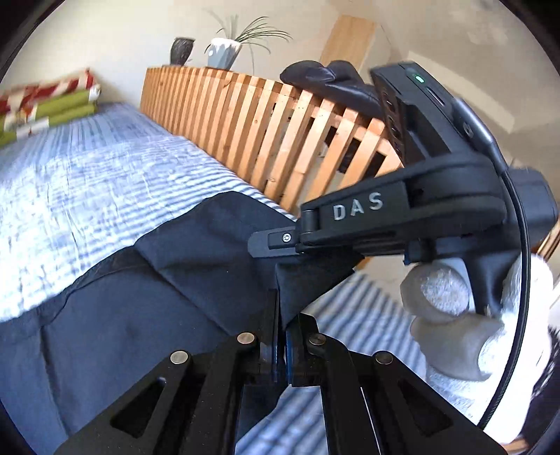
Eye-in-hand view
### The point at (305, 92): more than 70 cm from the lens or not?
no

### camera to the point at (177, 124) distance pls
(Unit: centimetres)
about 72 cm

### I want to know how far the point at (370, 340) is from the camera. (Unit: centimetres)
about 31 cm

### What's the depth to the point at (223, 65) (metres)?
about 0.68 m

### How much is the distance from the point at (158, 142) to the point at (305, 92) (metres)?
about 0.51 m

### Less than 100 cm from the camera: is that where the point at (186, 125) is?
yes

